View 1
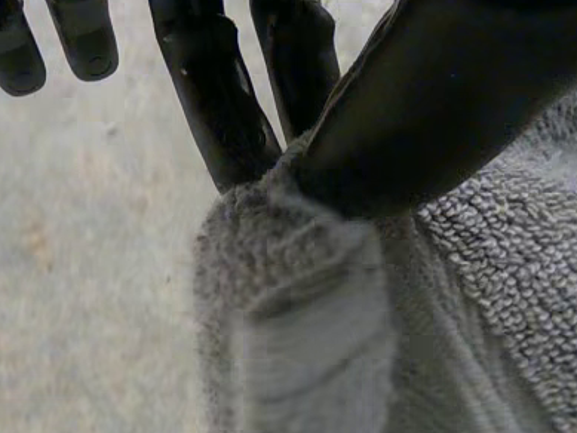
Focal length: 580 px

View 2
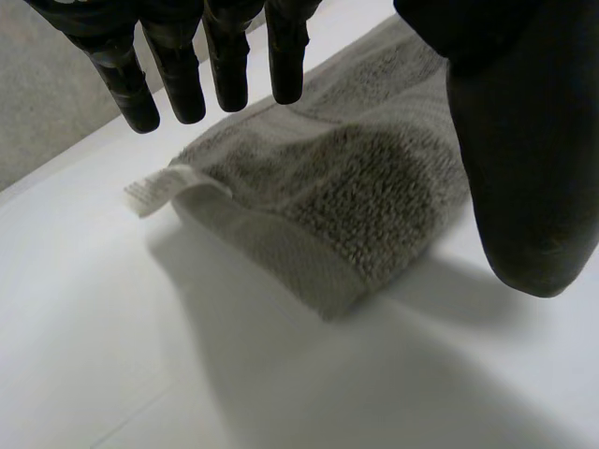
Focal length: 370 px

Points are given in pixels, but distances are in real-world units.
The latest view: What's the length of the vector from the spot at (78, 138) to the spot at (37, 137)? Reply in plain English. Between the spot at (78, 138) and the spot at (37, 137), the distance is 53mm.
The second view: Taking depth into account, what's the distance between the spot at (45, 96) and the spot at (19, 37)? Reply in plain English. From the spot at (45, 96) to the spot at (19, 37) it is 74mm.
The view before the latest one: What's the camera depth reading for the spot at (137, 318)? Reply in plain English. The depth of the spot at (137, 318) is 622mm.
